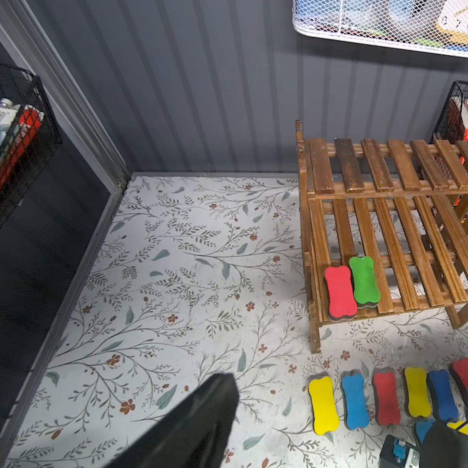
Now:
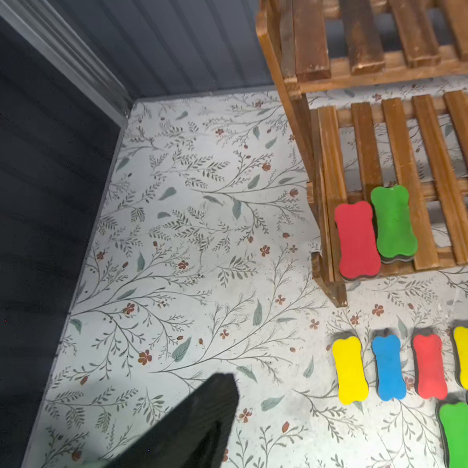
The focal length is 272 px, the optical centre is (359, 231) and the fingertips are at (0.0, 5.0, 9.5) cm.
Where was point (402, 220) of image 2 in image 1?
[370, 279]
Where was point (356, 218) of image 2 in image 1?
[340, 276]
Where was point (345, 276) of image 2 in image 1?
[332, 316]
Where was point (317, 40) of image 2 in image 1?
[326, 172]
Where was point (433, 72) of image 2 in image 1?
[390, 194]
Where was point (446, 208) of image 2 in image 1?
[397, 273]
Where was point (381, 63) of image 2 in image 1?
[363, 189]
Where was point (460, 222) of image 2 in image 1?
[406, 282]
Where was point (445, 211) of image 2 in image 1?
[396, 275]
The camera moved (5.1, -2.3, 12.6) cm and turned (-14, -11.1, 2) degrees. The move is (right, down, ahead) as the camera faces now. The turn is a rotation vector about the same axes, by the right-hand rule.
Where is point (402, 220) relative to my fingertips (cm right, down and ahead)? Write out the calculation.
Match in image 1: (370, 279)
Lens distortion: small
With the camera's turn undone = (370, 279) rotated by (14, 11.1, -2) degrees = (424, 211)
Parallax in x = 424 - 402 = 22 px
Pixels from centre = 424 - 359 = 65 px
Depth = (focal length * move right - pixels from centre * move ahead) / parallax = (272 * 5.1 - 65 * 12.6) / 22 = (1387.2 - 819) / 22 = 568.2 / 22 = 25.8 cm
Right of the camera = (x - centre x) * depth / focal length = (402 - 359) * 25.8 / 272 = 4.1 cm
Down from the camera = (y - centre y) * depth / focal length = (220 - 231) * 25.8 / 272 = -1.0 cm
From the fingertips = (right, down, depth) - fingertips = (4.1, -1.0, 25.8) - (0.0, 5.0, 9.5) = (4.1, -6.0, 16.3) cm
Between the fingers? no
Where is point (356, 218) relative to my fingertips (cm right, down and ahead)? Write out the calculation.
Match in image 1: (340, 276)
Lens distortion: small
With the camera's turn undone = (340, 276) rotated by (14, 11.1, -2) degrees = (393, 209)
Parallax in x = 393 - 356 = 37 px
Pixels from centre = 393 - 359 = 34 px
Depth = (focal length * move right - pixels from centre * move ahead) / parallax = (272 * 5.1 - 34 * 12.6) / 37 = (1387.2 - 428.4) / 37 = 958.8 / 37 = 25.9 cm
Right of the camera = (x - centre x) * depth / focal length = (356 - 359) * 25.9 / 272 = -0.3 cm
Down from the camera = (y - centre y) * depth / focal length = (218 - 231) * 25.9 / 272 = -1.2 cm
From the fingertips = (right, down, depth) - fingertips = (-0.3, -1.2, 25.9) - (0.0, 5.0, 9.5) = (-0.3, -6.2, 16.4) cm
Between the fingers? no
